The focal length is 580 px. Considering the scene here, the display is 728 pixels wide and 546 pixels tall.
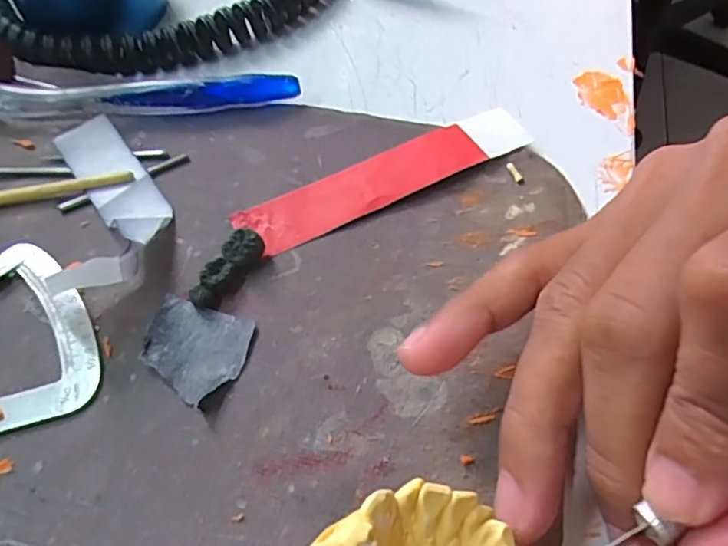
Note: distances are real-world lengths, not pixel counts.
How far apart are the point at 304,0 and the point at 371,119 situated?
7.6 centimetres

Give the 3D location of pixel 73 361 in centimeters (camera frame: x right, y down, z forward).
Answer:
(-7.9, 2.4, 15.8)

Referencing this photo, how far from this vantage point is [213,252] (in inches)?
7.09

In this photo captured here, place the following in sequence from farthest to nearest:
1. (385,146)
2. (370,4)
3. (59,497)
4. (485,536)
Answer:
(370,4)
(385,146)
(59,497)
(485,536)

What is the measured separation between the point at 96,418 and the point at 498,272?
0.357 ft

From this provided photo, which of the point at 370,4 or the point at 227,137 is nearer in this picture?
the point at 227,137

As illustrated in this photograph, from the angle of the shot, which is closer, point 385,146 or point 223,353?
point 223,353

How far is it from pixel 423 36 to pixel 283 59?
2.25 inches

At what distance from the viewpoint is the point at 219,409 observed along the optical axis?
15.1 cm

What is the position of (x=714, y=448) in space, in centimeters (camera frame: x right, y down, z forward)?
(5.7, 2.9, 9.6)

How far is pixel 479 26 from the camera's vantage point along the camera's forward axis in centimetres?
24.0

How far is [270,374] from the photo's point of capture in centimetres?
15.5

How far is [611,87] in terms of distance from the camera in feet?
0.724

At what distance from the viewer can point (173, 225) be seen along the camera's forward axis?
0.186 metres

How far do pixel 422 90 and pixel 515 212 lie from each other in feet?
0.220

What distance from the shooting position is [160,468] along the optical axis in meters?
0.142

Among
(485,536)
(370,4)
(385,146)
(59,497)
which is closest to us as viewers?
(485,536)

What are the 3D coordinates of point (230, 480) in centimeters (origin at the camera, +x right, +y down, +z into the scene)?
(-3.2, 5.0, 14.0)

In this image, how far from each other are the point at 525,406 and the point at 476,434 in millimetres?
25

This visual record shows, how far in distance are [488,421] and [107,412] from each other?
0.098 meters

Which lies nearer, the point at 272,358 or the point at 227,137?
the point at 272,358

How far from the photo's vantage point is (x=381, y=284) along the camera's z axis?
0.558 feet

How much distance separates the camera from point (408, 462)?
0.141 m
